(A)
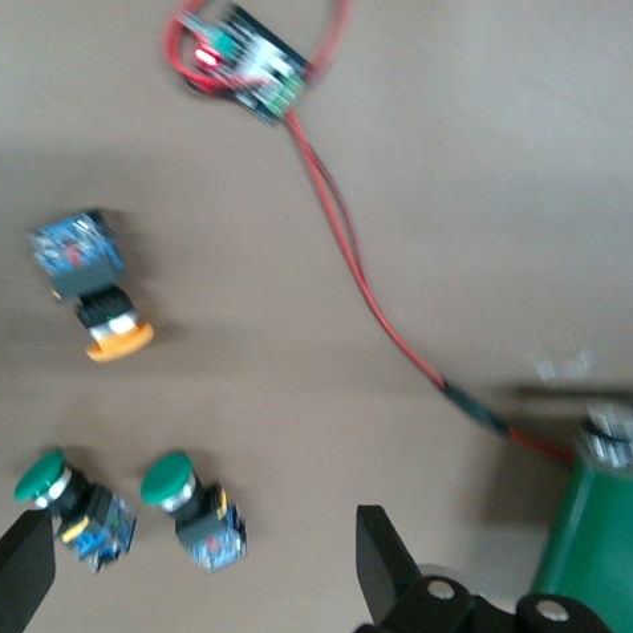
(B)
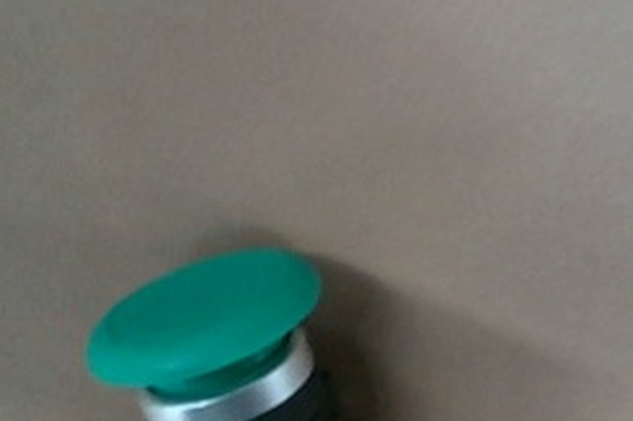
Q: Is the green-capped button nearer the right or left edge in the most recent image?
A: left
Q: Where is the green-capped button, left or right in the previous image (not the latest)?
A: left
